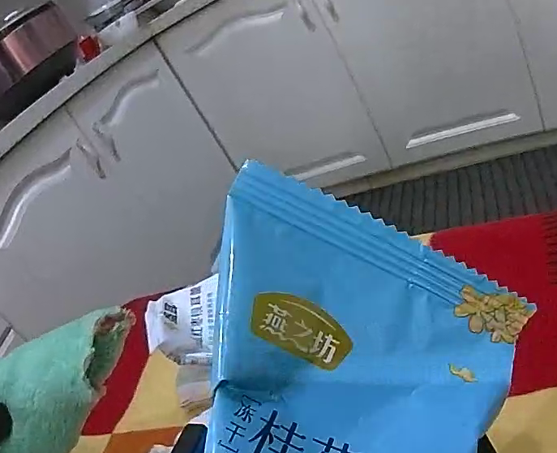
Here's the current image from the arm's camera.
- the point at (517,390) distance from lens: 9.1 inches.
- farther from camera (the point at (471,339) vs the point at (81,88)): The point at (81,88).
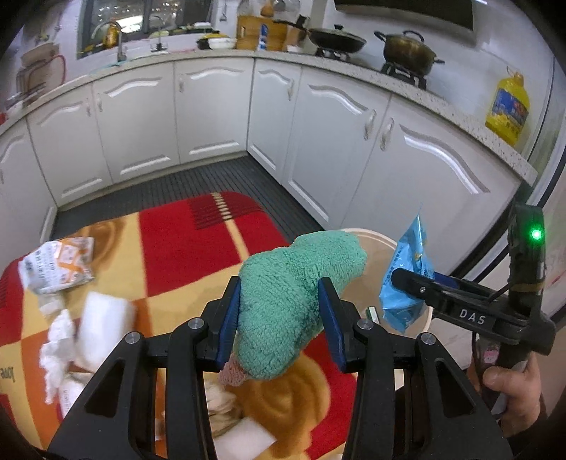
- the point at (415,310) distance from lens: 6.5 inches.
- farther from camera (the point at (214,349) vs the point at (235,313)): The point at (235,313).
